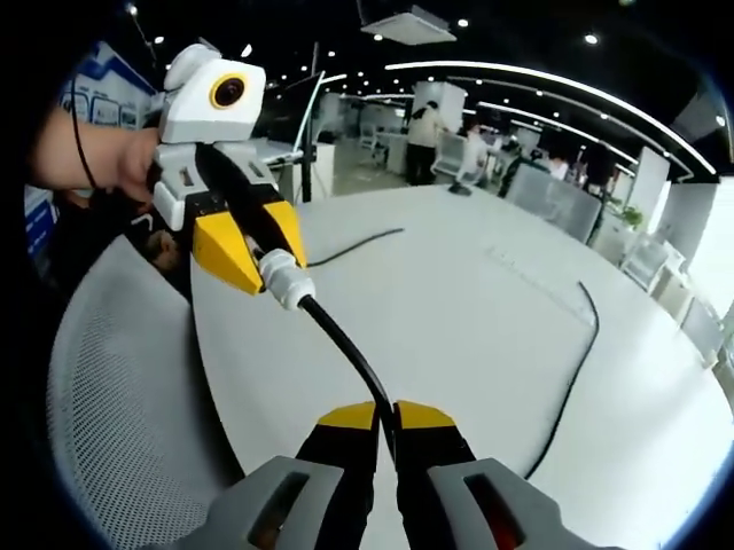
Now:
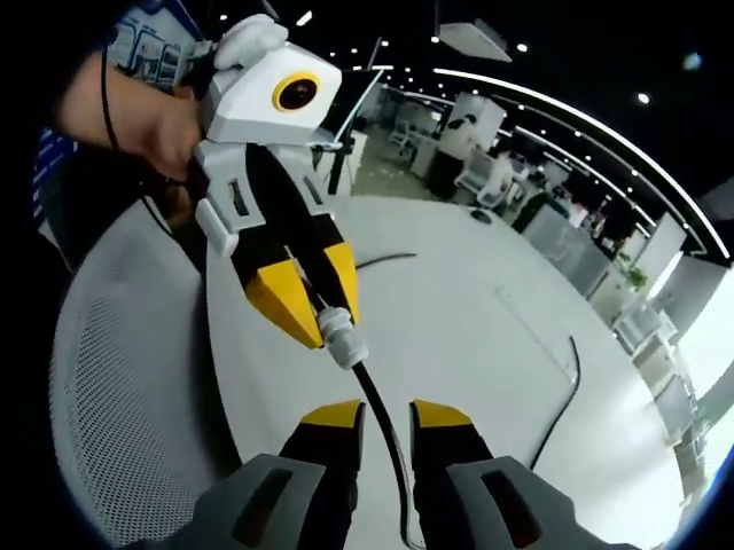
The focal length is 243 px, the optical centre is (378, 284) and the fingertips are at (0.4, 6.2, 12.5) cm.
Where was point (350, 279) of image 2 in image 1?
[292, 229]
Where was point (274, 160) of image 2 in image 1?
[220, 153]
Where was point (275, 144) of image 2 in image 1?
[220, 142]
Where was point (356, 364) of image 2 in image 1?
[302, 298]
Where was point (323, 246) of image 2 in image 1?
[263, 203]
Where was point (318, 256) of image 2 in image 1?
[258, 211]
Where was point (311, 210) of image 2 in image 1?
[252, 181]
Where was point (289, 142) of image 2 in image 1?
[232, 139]
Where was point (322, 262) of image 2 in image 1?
[263, 216]
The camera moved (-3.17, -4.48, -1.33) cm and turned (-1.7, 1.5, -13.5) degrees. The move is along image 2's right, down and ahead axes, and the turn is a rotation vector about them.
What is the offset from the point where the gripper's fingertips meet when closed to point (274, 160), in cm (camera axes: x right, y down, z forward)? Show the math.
Same point in image 1: (220, 153)
Lens distortion: too large to triangulate
Depth by eye ≈ 13.3 cm
Right of the camera ≈ -6.7 cm
Down from the camera ≈ -8.1 cm
Offset = (right, down, depth) − fingertips = (-6.7, -8.1, 13.3) − (0.4, 6.2, 12.5) = (-7.1, -14.3, 0.8) cm
Between the fingers? no
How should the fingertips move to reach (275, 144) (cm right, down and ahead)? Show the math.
Same point in image 1: (220, 142)
Lens distortion: too large to triangulate
Depth by eye ≈ 13.5 cm
Right of the camera ≈ -7.0 cm
Down from the camera ≈ -9.5 cm
Offset = (right, down, depth) − fingertips = (-7.0, -9.5, 13.5) − (0.4, 6.2, 12.5) = (-7.4, -15.7, 1.0) cm
Between the fingers? no
